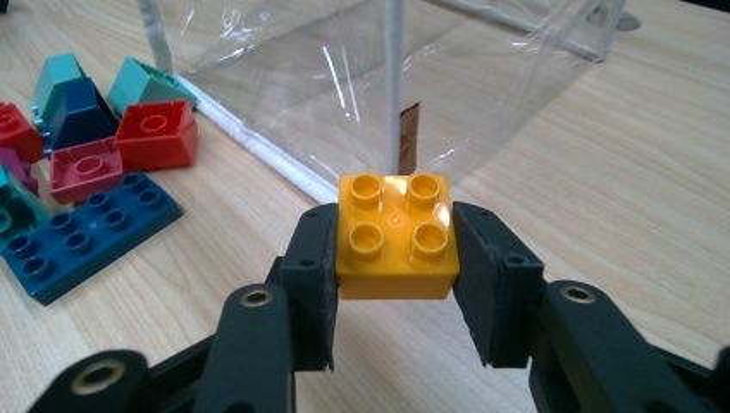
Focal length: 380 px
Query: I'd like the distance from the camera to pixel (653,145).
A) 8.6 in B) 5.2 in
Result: A)
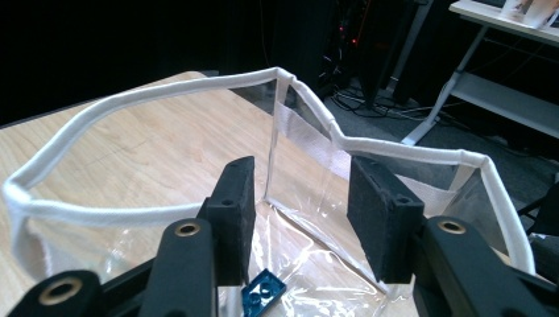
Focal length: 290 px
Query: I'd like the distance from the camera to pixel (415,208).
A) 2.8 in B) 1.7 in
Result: A)
